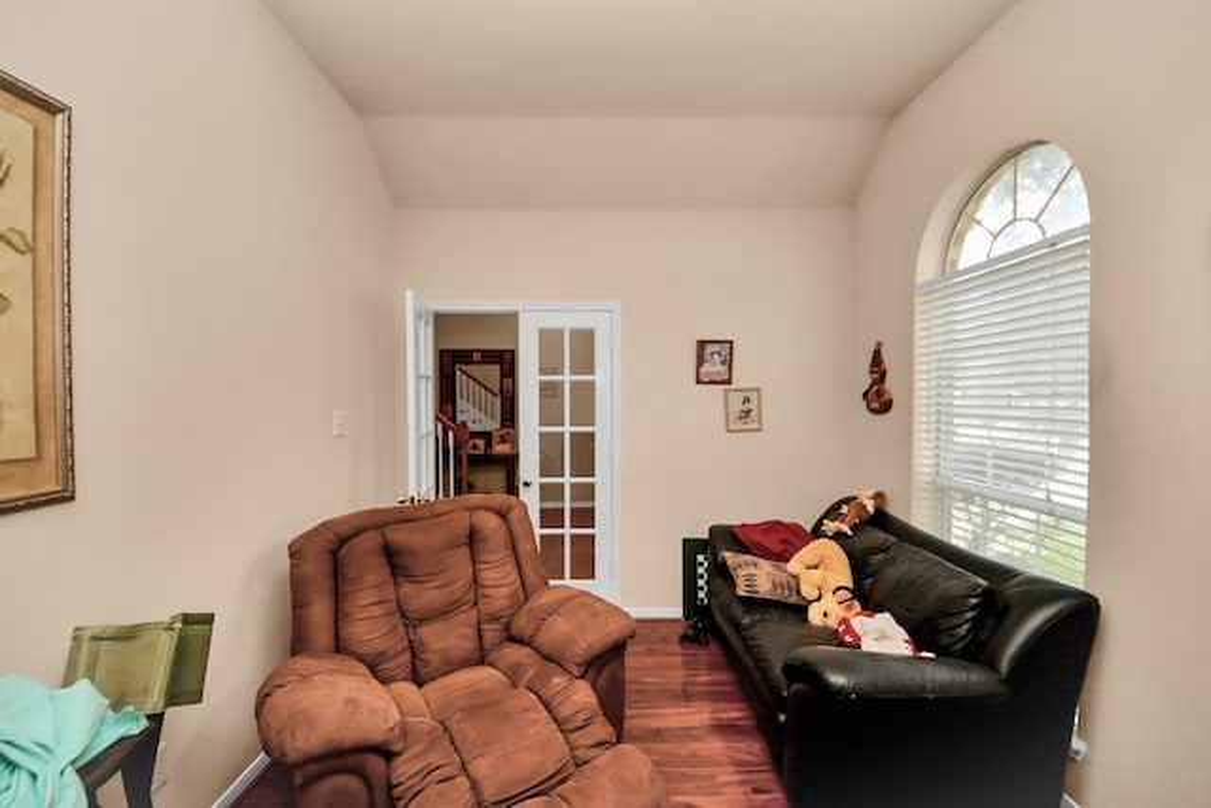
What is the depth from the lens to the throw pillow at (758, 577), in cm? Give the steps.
Opposite edges: (721, 553), (806, 604)
Real size across the view ≈ 45.9 cm
Size in pixels = √((806 − 721)² + (604 − 553)²) = 99 px
Focal length ≈ 510 px
Depth = focal length × real size / size in pixels = 510 × 45.9 / 99 = 236.5 cm
